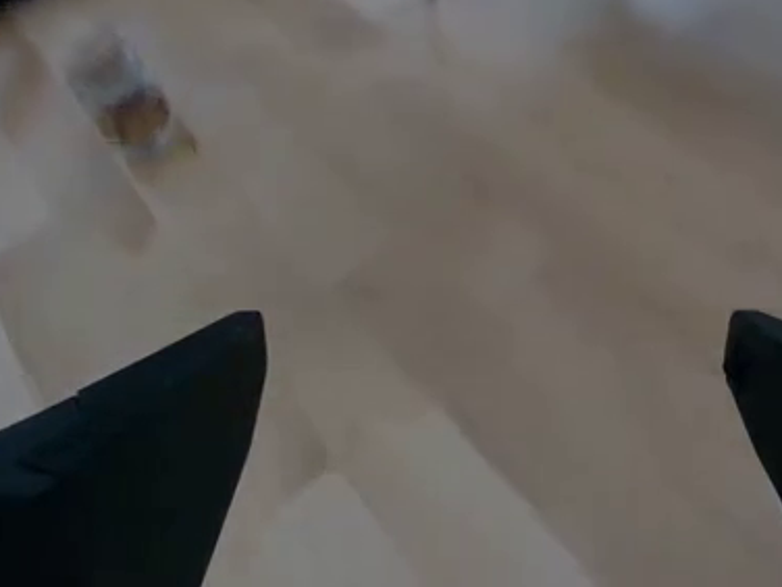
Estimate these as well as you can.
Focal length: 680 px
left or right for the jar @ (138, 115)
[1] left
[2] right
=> 1
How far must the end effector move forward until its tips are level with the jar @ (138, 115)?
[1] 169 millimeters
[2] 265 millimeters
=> 2
